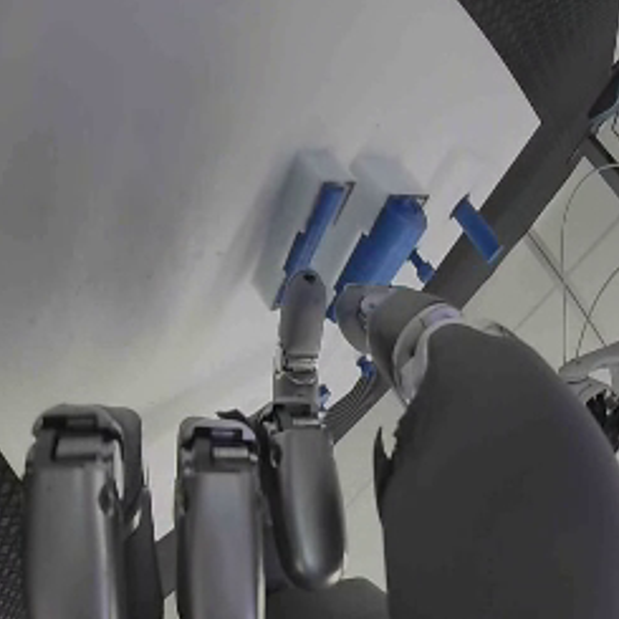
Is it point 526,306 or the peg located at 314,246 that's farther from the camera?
Point 526,306 is the more distant one.

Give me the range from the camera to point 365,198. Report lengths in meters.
It's 0.135 m away.

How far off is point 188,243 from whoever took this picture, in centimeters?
I'd say 10.6 cm.

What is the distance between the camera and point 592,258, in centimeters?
Approximately 113.0 cm.

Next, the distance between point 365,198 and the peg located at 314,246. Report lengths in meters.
It comes to 0.026 m.

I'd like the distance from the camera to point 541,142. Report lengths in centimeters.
It's about 34.5 cm away.

